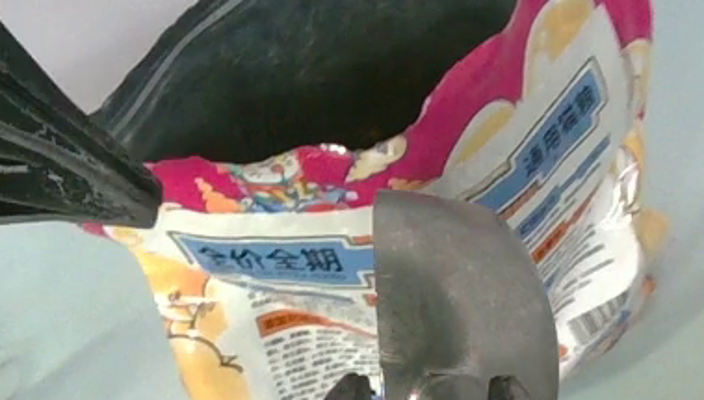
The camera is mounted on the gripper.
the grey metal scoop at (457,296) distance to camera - 169 mm
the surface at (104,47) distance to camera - 759 mm
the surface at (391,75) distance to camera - 381 mm
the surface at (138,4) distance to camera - 742 mm
